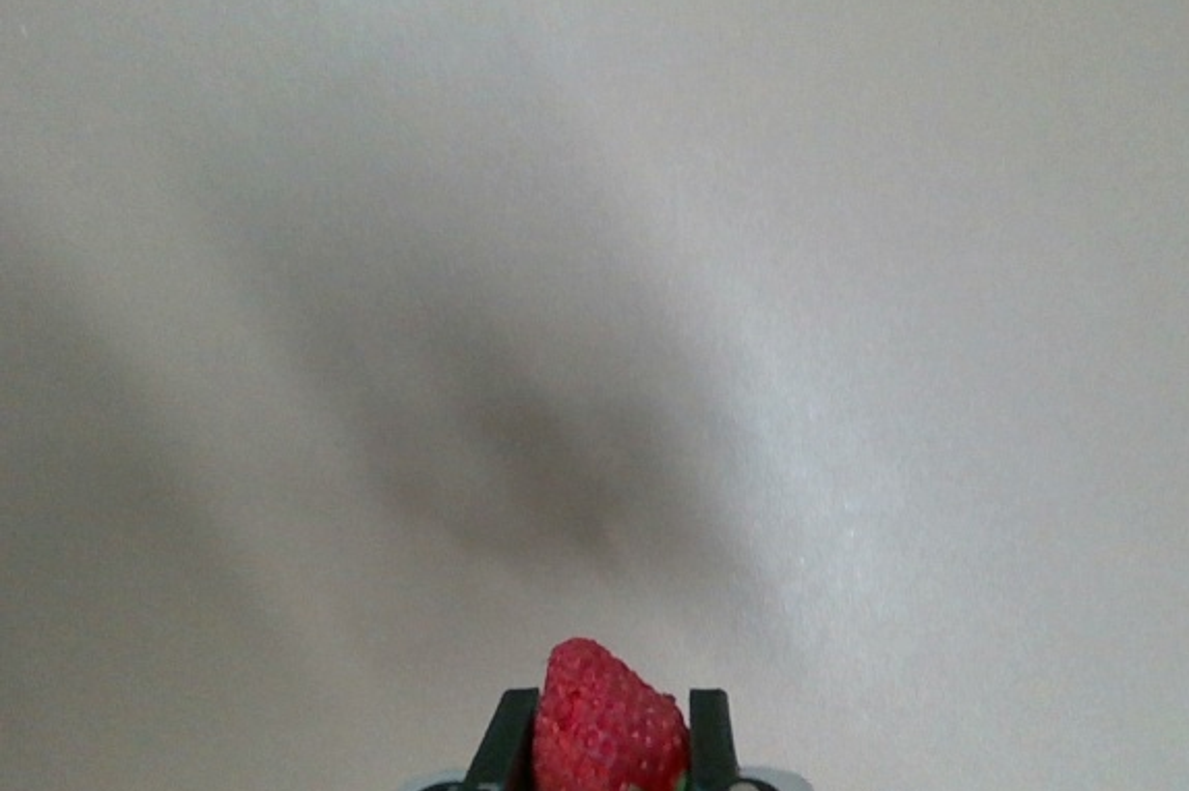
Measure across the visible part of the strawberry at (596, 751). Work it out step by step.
True size ≈ 2.7 cm
Edge pixels: (533, 751), (688, 751)
Apparent size = 688 − 533 = 155 px
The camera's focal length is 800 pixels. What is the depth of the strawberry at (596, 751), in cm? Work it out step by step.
Distance from the camera = focal length × true size ÷ apparent size = 800 × 2.7 ÷ 155 = 13.9 cm
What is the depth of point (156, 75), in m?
0.234
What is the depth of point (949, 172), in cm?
23.7
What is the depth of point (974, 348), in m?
0.241
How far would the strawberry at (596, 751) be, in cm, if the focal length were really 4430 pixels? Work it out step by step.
Distance from the camera = focal length × true size ÷ apparent size = 4430 × 2.7 ÷ 155 = 77.2 cm
